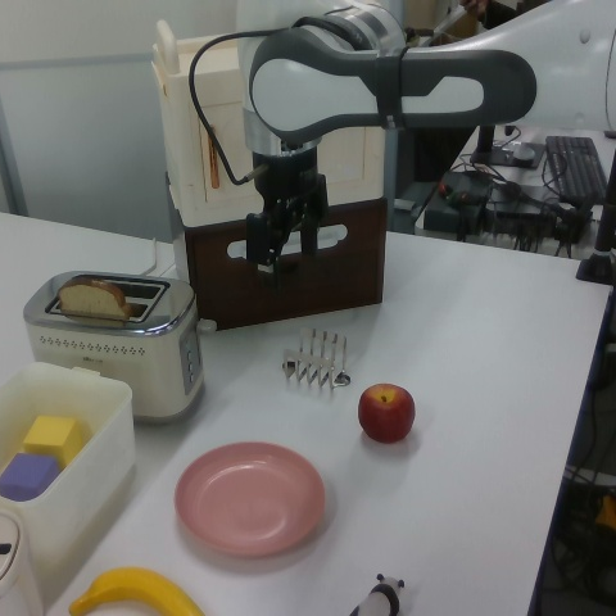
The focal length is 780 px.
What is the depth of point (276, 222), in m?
0.917
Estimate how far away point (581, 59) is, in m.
0.600
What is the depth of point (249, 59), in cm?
82.1
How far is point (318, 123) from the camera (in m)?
0.714
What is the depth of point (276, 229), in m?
0.935
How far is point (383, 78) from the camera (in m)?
0.661
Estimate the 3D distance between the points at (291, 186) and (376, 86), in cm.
23.4
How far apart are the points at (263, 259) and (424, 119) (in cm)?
29.1
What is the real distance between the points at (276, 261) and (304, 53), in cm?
29.2
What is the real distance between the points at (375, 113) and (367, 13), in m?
0.145
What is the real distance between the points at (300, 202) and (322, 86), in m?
0.259
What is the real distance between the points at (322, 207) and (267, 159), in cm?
13.5
